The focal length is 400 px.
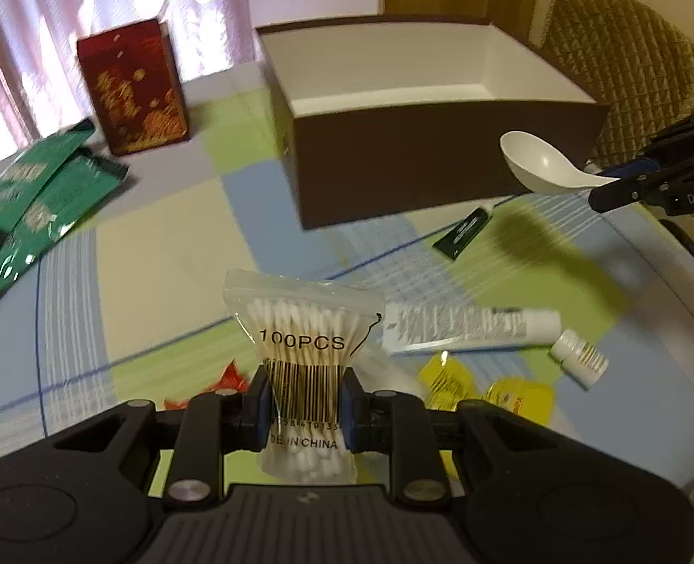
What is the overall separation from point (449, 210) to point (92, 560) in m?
0.395

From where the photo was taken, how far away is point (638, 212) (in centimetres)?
40.8

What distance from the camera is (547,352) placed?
0.297 meters

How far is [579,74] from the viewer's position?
74.3 cm

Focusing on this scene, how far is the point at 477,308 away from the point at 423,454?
0.801 ft

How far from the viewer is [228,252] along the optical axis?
349 millimetres

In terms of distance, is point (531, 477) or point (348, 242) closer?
point (531, 477)

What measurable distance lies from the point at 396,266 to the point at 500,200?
15.4 cm

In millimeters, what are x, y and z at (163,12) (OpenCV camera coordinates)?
(-607, -935, 1053)

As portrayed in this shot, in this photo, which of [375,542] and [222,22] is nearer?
[375,542]

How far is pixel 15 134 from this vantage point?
0.967m

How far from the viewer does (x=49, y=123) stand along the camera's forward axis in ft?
3.482

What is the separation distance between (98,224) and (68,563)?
16.24 inches

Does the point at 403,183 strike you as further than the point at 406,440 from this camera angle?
Yes

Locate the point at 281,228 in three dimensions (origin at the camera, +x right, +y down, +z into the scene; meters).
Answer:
(-0.060, -0.049, 0.368)

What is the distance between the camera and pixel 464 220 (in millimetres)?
372

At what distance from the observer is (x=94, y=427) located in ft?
0.251
